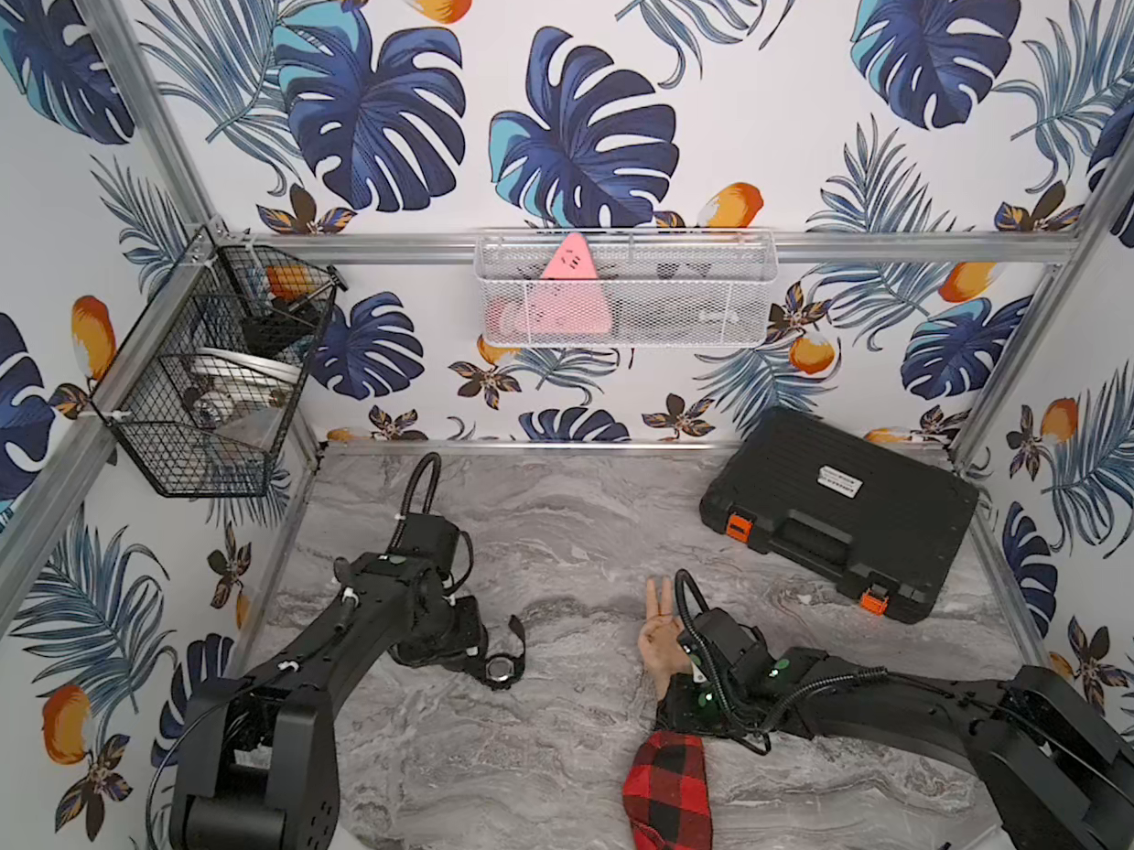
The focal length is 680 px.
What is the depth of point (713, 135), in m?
0.855
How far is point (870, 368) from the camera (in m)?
1.143
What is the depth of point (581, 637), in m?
1.002
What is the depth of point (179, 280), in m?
0.877
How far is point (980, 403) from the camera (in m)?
1.171
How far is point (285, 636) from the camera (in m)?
1.006
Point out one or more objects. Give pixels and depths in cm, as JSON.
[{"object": "black wire basket", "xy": [197, 398], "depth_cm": 85.8}, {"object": "pink triangle item", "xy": [570, 289], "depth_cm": 93.8}, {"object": "black plastic tool case", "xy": [874, 517], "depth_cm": 108.8}]
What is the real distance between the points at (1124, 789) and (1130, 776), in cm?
1.2
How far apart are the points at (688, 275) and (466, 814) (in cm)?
82.4
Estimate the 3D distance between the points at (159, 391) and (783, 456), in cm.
88.7
